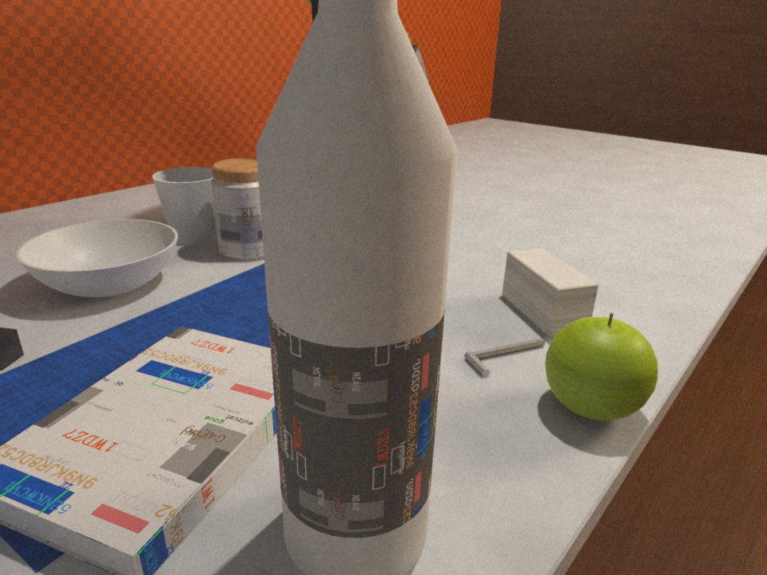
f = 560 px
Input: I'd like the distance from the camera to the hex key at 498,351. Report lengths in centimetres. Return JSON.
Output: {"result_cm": 52.6}
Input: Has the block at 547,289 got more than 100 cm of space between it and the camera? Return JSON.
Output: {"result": false}
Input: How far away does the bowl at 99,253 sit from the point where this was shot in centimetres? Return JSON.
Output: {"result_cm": 68.9}
